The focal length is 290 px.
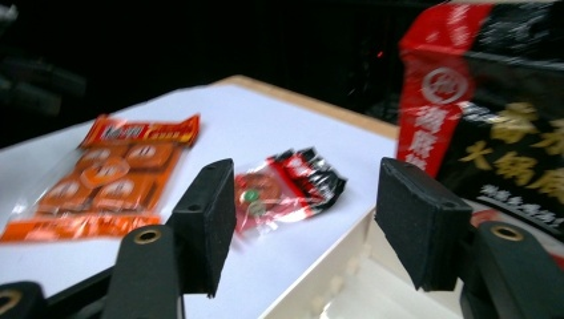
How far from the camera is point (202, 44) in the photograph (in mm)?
1364

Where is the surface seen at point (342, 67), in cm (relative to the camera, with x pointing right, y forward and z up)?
(35.4, 168.0, 53.7)

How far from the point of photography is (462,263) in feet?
0.225

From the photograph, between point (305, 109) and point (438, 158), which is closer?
point (438, 158)

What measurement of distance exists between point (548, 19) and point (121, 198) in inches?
15.51

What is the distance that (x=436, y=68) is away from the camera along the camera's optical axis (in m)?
0.191

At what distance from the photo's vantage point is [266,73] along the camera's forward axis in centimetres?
162.3

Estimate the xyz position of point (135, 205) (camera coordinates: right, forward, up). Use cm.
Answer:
(-16.8, 33.1, -5.3)

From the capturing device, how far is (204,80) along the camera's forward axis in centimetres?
144.0

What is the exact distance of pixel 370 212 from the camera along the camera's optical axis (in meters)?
0.258

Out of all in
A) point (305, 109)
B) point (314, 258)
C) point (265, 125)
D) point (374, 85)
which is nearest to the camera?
point (314, 258)

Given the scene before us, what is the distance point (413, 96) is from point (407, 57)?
0.096 feet

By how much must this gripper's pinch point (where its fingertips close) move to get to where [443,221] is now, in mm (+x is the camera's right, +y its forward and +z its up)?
(30, -44, -8)

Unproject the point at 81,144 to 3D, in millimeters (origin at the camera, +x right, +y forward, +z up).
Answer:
(-322, 463, 25)

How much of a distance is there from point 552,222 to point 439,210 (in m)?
0.152

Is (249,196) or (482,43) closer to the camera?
(482,43)

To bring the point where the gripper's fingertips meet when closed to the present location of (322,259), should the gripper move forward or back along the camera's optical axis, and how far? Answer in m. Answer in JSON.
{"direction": "forward", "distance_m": 0.106}

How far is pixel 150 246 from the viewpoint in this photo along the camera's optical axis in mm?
62

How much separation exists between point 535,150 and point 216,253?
18.7 centimetres

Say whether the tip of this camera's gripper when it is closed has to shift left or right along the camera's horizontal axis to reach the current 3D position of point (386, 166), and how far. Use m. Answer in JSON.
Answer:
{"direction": "right", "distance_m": 0.026}

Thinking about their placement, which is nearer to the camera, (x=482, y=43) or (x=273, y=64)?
(x=482, y=43)

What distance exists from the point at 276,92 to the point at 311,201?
373 mm

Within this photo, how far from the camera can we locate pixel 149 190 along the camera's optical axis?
14.07 inches

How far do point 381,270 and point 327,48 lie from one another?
5.128 feet

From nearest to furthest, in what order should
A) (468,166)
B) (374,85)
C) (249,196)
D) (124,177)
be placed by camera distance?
1. (468,166)
2. (249,196)
3. (124,177)
4. (374,85)

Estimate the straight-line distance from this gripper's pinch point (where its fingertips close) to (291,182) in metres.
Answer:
0.246

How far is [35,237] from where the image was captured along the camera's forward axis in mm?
318
